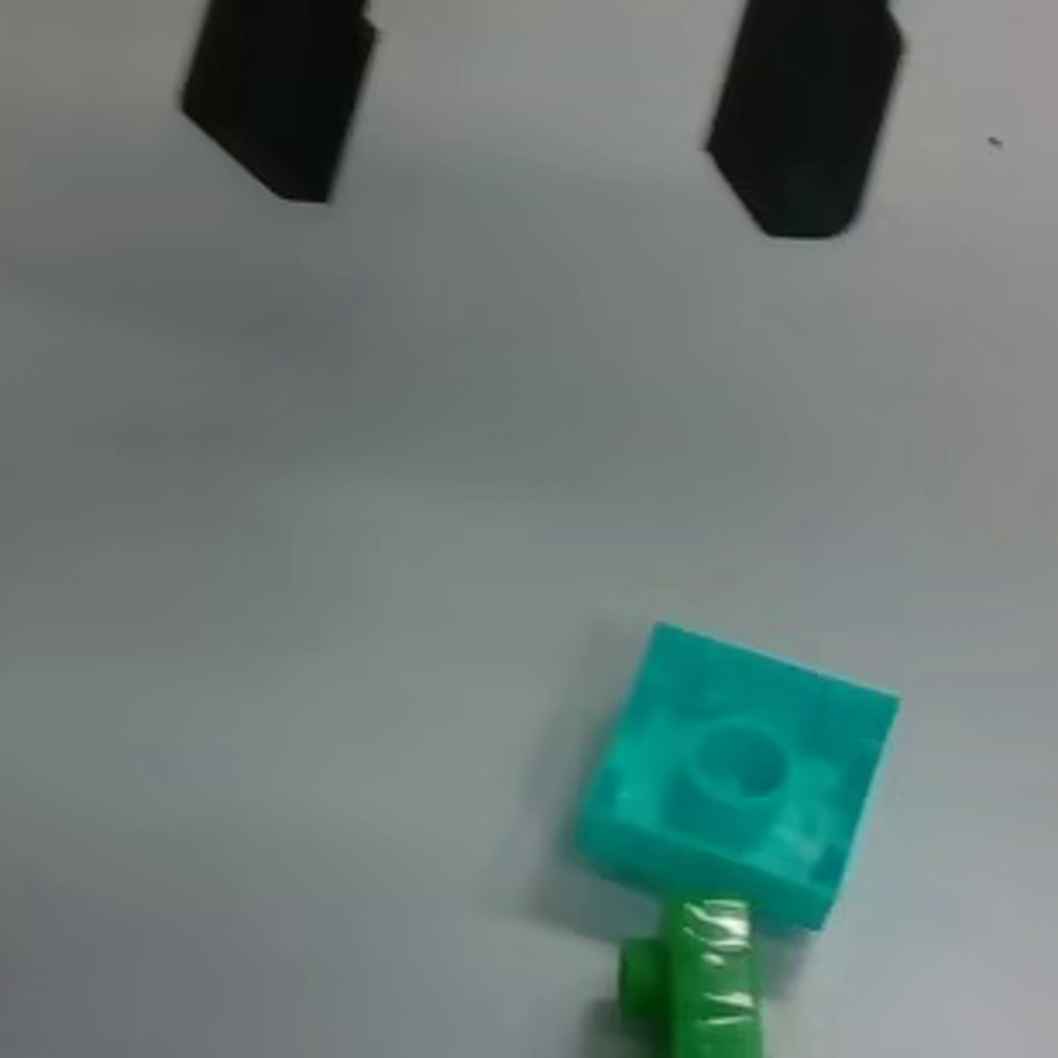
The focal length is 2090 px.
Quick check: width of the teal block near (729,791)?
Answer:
approximately 3.1 cm
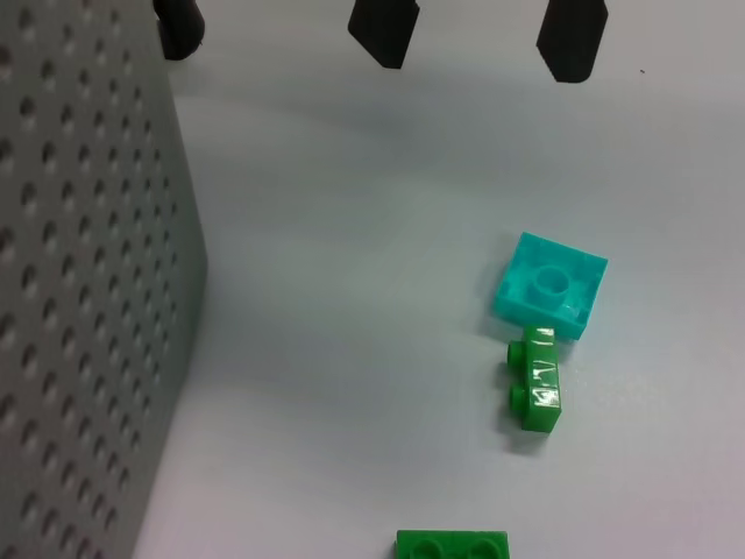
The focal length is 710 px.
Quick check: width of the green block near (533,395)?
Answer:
approximately 1.3 cm
